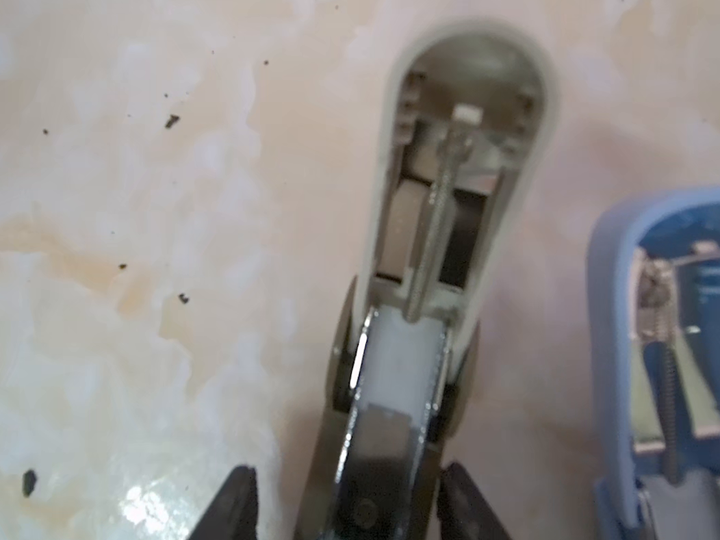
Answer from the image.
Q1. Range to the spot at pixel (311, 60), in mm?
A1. roughly 125 millimeters

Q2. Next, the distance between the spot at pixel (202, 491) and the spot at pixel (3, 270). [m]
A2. roughly 0.078 meters

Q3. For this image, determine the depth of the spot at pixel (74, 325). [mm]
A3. roughly 119 millimeters

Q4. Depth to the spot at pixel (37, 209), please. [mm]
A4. roughly 124 millimeters

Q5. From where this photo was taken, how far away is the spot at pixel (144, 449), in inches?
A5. roughly 4.5 inches

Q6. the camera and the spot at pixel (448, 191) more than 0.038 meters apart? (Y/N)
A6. Y

